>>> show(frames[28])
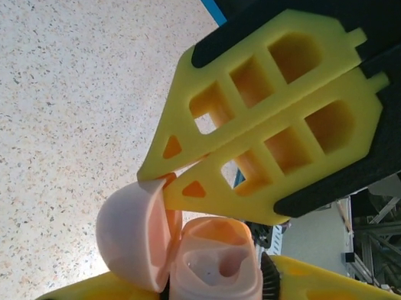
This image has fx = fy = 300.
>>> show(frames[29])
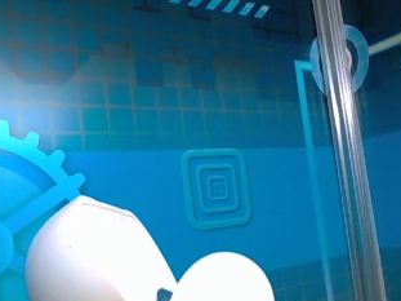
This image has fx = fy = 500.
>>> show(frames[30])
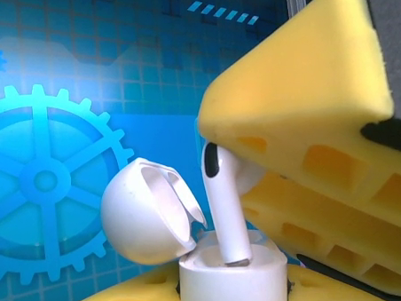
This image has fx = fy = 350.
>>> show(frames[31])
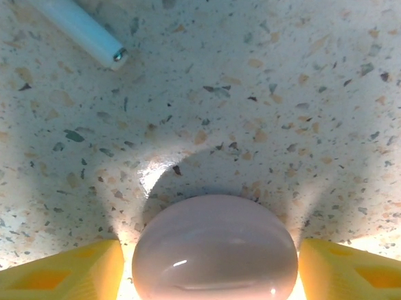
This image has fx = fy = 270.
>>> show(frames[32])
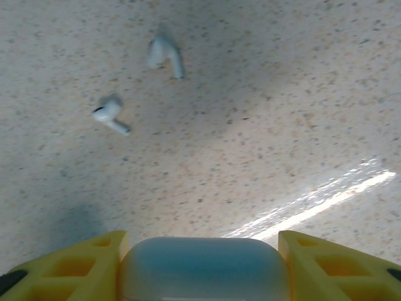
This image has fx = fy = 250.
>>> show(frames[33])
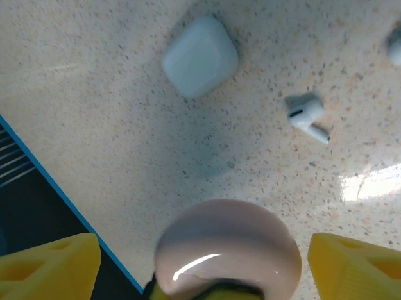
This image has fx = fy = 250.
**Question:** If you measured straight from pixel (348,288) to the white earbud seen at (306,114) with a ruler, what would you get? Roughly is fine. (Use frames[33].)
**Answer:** 11 centimeters

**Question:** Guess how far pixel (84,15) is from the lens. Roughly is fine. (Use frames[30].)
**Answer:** 60 centimeters

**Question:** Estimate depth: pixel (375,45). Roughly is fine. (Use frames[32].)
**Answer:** 15 centimeters

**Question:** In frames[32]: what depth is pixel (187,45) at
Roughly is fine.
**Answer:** 18 centimeters

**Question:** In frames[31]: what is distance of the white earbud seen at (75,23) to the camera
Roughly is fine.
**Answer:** 6 centimeters

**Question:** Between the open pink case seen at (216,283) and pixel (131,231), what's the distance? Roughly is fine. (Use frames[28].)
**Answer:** 2 centimeters

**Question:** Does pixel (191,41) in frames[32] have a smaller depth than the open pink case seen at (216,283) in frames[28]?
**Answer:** No

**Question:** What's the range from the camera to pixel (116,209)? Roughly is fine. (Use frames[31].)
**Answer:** 8 centimeters

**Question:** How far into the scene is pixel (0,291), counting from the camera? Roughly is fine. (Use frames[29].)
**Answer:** 54 centimeters

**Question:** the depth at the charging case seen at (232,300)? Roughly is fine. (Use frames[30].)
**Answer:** 6 centimeters

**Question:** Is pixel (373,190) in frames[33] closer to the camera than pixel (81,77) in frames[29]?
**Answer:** Yes

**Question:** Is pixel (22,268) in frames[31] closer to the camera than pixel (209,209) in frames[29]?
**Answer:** Yes

